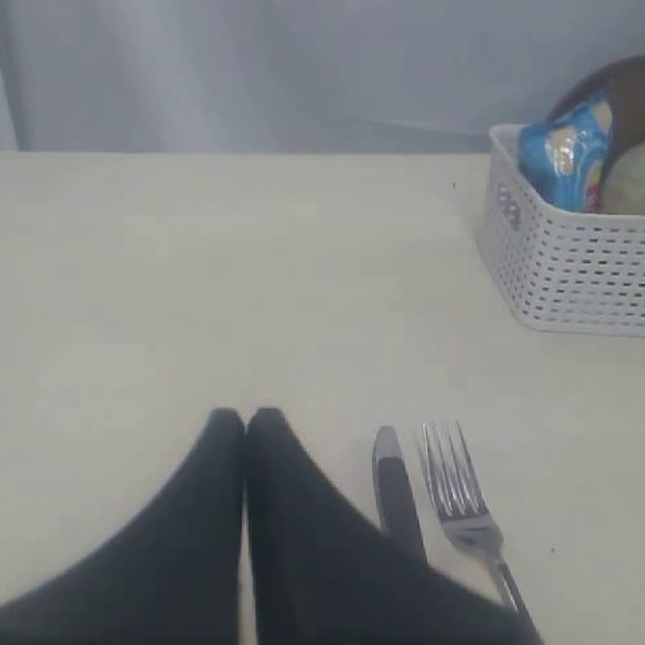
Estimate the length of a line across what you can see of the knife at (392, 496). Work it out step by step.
Real size ≈ 1.7 cm
Edges: (376, 501), (411, 492)
Size in the image = sqrt((411 - 376)^2 + (501 - 492)^2) = 36 px
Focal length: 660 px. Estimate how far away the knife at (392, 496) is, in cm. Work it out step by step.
Distance = focal length * real size / size in the image = 660 * 1.7 / 36 = 31.2 cm
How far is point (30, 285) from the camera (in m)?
0.474
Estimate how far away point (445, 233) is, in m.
0.556
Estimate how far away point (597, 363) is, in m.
0.419
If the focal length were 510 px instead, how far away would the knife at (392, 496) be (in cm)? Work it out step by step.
Distance = focal length * real size / size in the image = 510 * 1.7 / 36 = 24.1 cm
